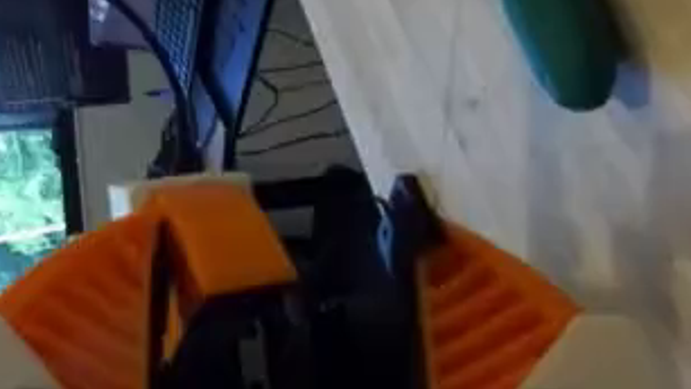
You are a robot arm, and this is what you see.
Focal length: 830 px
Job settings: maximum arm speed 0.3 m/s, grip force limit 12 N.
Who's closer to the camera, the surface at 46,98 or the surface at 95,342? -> surface at 95,342
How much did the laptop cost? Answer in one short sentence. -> The photo doesn't show what the laptop cost, so I can't tell.
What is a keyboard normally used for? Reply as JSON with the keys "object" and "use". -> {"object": "keyboard", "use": "typing text and commands into a computer"}
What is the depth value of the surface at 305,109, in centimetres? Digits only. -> 281.9
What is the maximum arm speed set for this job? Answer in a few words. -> 0.3 m/s
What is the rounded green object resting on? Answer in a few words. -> A pale wooden surface
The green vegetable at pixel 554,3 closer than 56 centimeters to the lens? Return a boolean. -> True
